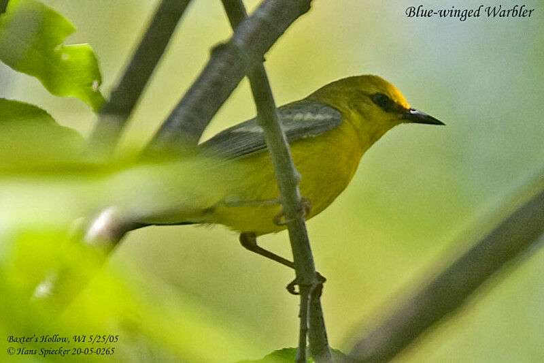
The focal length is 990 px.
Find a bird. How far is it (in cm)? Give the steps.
Location: (313, 154)
Opposite edges: (98, 233), (402, 97)
Size in pixels = sqrt((402 - 98)^2 + (233 - 97)^2) = 333 px
Actual size: about 9.6 cm
Distance from the camera = focal length * actual size / size in pixels = 990 * 9.6 / 333 = 28.5 cm
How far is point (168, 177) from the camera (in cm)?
14.6
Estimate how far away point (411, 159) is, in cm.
27.6
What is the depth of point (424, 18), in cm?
26.6
